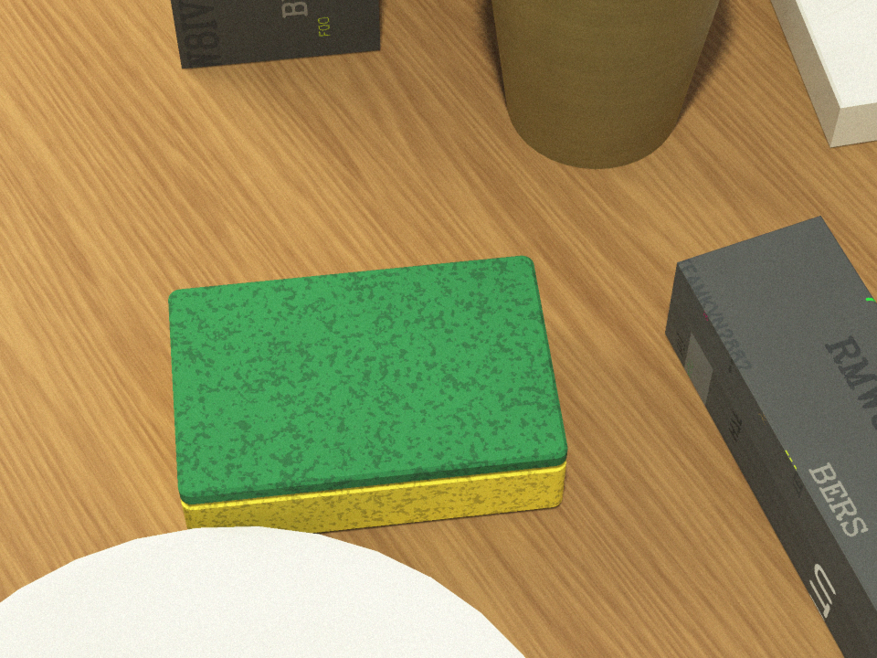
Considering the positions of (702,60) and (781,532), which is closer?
(781,532)

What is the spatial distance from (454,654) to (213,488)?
0.078 metres

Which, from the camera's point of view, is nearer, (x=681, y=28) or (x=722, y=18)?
(x=681, y=28)

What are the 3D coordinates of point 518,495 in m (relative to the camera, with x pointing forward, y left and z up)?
(0.539, -0.022, -0.046)

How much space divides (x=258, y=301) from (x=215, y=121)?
10.0 centimetres

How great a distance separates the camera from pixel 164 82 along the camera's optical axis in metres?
0.639

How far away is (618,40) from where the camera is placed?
21.91 inches

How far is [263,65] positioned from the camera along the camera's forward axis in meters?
0.643

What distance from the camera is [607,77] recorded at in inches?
22.54

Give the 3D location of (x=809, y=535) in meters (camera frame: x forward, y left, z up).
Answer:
(0.519, -0.100, -0.056)

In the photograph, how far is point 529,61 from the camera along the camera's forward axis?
1.907 feet

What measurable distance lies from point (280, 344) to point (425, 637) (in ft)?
0.309

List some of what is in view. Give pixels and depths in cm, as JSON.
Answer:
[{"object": "sponge", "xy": [365, 397], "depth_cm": 53.4}]

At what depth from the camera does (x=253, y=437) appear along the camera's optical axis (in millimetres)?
527

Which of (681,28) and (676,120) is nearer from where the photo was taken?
(681,28)

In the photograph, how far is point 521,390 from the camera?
535mm

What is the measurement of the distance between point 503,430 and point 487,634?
57 millimetres

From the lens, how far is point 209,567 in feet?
1.701
